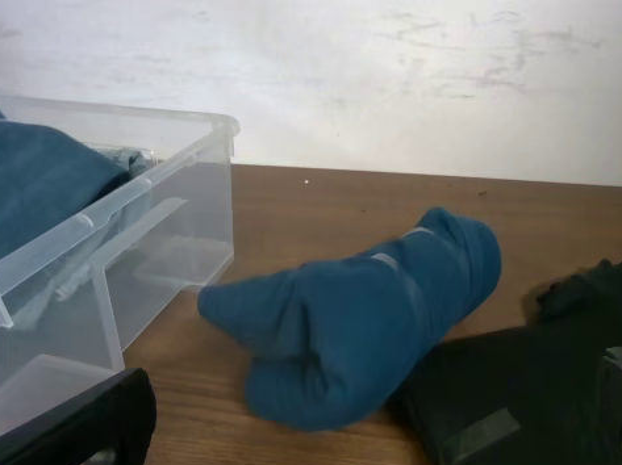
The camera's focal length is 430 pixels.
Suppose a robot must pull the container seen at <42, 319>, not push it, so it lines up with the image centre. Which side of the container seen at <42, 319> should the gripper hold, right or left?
Right.
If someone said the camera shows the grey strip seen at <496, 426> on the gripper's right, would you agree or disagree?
Agree.
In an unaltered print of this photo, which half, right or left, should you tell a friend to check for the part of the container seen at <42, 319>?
Left.
